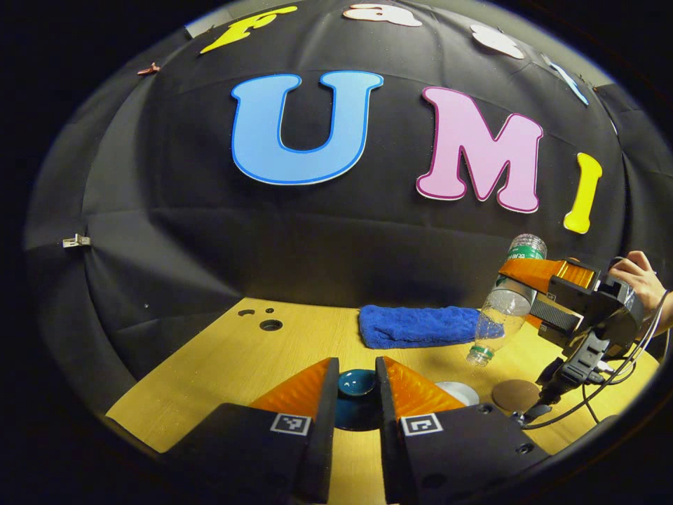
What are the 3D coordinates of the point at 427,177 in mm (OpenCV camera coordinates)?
(180, -173, 410)

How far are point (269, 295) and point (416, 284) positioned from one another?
1.282 feet

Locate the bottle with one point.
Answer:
[506, 308]

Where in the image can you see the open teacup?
[457,391]

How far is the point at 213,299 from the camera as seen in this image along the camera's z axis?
574mm

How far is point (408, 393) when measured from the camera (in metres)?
0.086

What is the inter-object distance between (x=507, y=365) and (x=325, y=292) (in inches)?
18.67

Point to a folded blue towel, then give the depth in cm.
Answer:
(418,326), 46.4 cm

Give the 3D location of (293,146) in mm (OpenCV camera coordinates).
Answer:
(-88, -235, 395)

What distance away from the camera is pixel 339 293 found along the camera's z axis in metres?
0.567

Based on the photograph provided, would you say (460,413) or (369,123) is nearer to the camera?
(460,413)

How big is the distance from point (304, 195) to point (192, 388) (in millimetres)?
451

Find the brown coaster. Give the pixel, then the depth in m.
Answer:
(514, 395), 0.202 m

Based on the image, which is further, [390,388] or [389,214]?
[389,214]

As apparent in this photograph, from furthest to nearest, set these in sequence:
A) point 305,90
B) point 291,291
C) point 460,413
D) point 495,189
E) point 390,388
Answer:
point 291,291
point 495,189
point 305,90
point 390,388
point 460,413

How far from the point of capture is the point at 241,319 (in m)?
0.489

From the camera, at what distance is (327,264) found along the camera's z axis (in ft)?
1.717

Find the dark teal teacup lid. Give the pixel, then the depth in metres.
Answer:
[355, 382], 0.114 metres

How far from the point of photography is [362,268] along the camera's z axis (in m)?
0.522

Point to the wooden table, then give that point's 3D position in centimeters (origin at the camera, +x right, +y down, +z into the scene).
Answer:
(233, 358), at (-19.2, 21.2, 33.8)

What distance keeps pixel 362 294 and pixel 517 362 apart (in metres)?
0.419

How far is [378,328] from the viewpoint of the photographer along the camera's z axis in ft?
1.439

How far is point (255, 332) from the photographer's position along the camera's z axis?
0.443 m
